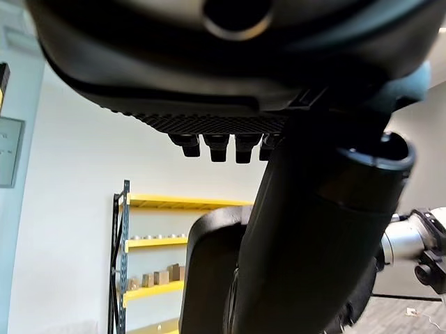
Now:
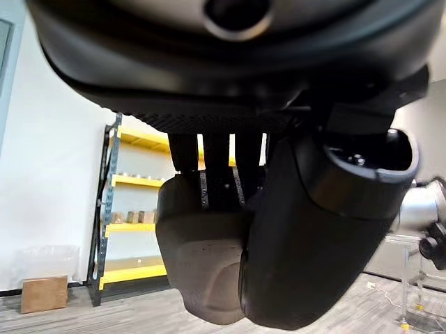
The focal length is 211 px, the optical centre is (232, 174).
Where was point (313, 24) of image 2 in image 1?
on the gripper
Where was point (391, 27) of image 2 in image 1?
on the gripper
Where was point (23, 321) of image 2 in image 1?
out of view
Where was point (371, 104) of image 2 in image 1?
on the gripper
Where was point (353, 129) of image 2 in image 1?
on the gripper
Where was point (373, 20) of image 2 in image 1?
on the gripper
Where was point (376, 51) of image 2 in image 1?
on the gripper
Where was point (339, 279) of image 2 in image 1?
on the gripper
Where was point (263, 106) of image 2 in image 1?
on the gripper
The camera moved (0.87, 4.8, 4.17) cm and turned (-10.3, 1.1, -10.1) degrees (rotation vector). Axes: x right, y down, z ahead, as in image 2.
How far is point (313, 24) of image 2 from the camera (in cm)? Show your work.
Same point in image 1: it moves with the camera, so can't triangulate
Estimated depth ≈ 4.6 cm
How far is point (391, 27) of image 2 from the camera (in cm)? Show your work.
Same point in image 1: it moves with the camera, so can't triangulate
Estimated depth ≈ 4.6 cm
